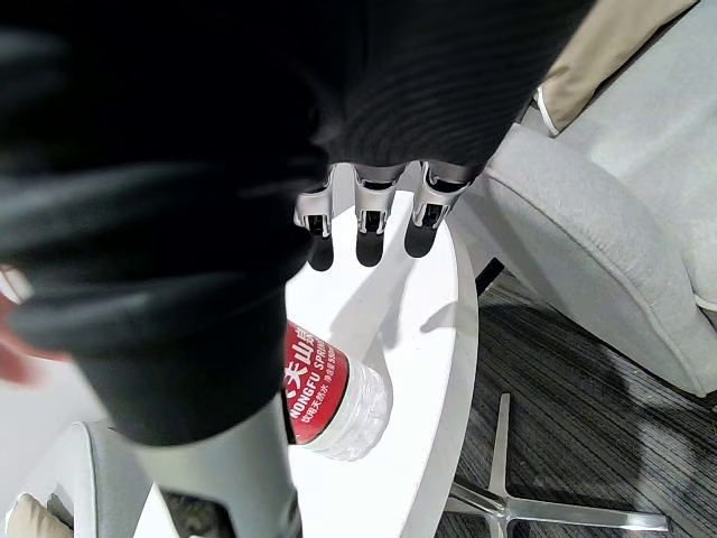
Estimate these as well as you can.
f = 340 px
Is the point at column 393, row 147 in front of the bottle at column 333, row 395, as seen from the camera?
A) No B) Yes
B
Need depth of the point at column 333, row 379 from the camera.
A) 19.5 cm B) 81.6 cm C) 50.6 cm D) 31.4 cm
A
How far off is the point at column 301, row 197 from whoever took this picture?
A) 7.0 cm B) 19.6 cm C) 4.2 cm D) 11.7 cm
D
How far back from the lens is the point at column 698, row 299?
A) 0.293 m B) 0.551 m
A
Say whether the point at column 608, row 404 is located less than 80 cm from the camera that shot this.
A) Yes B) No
A
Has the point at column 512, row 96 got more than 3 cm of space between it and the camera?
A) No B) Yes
B
